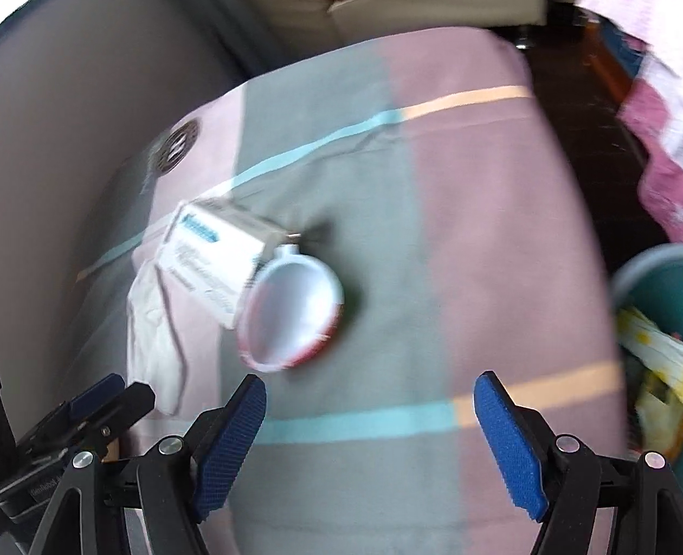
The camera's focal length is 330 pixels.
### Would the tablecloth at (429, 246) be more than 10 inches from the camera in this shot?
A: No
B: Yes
A: No

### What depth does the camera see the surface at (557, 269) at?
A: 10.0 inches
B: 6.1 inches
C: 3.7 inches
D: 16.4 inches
B: 6.1 inches

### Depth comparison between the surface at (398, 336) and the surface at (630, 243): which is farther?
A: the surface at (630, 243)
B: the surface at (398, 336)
A: the surface at (630, 243)

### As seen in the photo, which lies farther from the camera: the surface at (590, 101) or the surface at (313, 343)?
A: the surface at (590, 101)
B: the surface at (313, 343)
A: the surface at (590, 101)

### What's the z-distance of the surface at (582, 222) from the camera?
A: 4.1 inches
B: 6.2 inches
B: 6.2 inches

